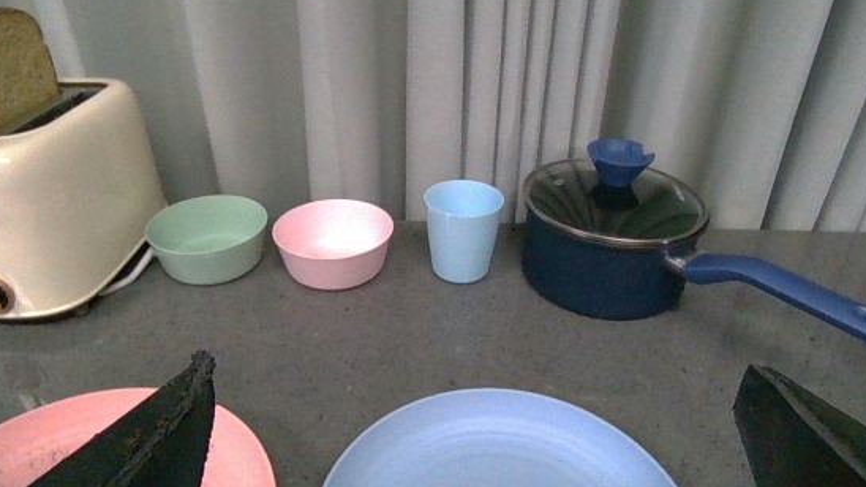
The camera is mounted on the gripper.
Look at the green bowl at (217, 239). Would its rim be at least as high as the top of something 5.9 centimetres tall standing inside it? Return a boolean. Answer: false
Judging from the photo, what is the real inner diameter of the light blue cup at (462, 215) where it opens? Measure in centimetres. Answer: 6.6
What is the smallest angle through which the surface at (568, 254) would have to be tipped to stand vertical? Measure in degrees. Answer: 6
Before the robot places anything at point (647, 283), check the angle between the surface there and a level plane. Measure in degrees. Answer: 86
